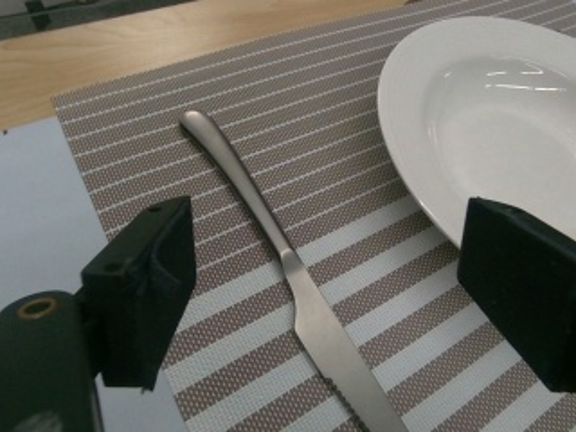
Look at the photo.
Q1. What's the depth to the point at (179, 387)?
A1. 16.6 centimeters

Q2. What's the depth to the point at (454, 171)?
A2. 23.5 centimeters

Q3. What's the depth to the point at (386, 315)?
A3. 19.4 centimeters

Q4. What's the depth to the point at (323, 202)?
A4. 22.1 centimeters

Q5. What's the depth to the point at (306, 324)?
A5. 18.5 centimeters

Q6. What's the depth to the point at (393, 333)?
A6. 19.0 centimeters

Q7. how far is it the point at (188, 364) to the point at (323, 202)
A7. 10.9 centimeters

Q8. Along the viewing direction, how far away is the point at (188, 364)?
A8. 17.0 centimeters

